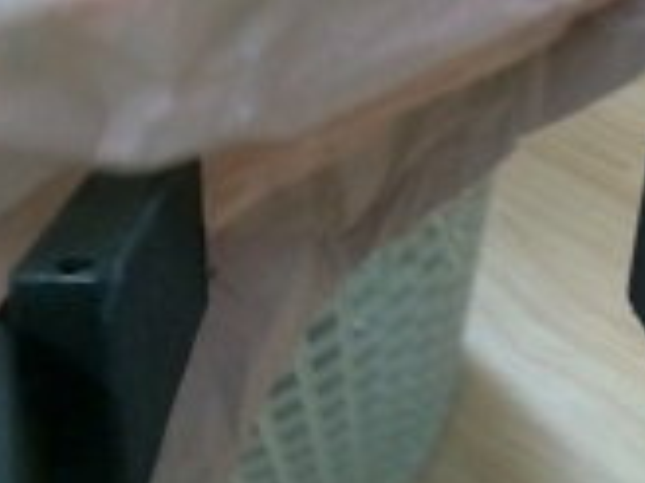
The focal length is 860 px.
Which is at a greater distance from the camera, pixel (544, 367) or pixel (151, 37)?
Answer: Pixel (544, 367).
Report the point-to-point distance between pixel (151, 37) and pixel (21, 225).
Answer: About 2.9 cm.
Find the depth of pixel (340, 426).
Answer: About 23.1 cm.
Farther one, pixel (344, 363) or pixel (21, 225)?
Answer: Pixel (344, 363).
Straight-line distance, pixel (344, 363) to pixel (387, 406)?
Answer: About 3.6 cm.
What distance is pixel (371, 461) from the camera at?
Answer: About 25.6 cm.
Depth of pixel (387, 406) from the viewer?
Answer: About 24.2 cm.
